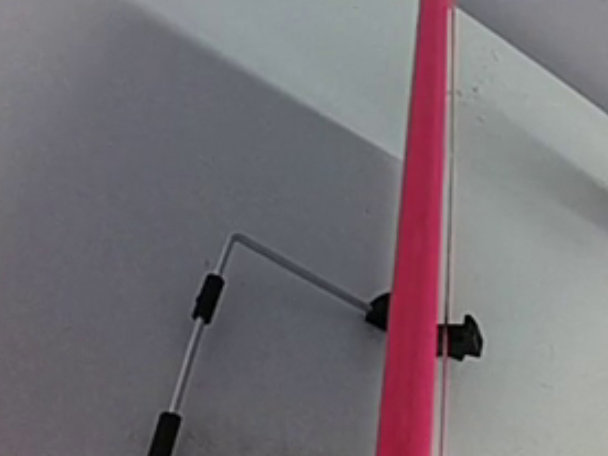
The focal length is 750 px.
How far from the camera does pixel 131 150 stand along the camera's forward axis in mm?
465

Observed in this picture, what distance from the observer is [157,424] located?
1.181ft

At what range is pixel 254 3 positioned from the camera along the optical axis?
62.5 cm

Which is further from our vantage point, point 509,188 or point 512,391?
point 509,188

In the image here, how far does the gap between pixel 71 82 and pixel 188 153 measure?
0.305ft

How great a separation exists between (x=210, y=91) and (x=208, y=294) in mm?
180

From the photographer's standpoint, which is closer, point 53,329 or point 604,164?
point 53,329

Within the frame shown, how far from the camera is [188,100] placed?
51.6 cm

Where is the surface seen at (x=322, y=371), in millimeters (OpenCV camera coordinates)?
(10, 81, 421)

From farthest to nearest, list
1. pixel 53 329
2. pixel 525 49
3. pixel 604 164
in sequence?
pixel 525 49, pixel 604 164, pixel 53 329

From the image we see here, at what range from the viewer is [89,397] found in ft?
1.167

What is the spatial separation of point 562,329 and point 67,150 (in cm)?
36.3

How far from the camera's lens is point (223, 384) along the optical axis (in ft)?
1.284

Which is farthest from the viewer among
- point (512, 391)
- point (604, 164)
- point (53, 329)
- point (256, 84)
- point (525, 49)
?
point (525, 49)

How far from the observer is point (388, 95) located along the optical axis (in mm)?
618

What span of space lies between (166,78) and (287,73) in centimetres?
10.5

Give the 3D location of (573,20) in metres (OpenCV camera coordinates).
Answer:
(0.297, -0.227, 0.767)

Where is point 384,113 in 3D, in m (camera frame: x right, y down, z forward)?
(0.065, -0.092, 0.599)

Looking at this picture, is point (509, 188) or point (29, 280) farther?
point (509, 188)

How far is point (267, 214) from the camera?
47.9 cm

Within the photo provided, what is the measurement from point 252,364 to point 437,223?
1.045 ft

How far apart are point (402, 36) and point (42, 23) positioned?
33.8 cm

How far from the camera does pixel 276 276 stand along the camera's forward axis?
450 mm
